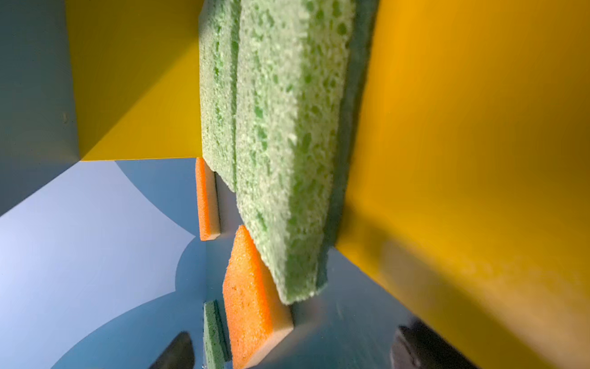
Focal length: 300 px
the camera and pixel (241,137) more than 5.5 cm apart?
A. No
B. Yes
B
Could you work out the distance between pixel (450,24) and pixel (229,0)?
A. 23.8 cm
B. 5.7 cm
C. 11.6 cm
C
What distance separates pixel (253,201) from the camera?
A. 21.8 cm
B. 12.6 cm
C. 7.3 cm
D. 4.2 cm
B
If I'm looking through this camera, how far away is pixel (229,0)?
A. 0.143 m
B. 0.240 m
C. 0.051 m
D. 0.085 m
A
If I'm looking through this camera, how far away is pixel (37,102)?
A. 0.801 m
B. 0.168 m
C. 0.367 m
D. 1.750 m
B
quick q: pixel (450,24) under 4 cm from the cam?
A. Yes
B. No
B
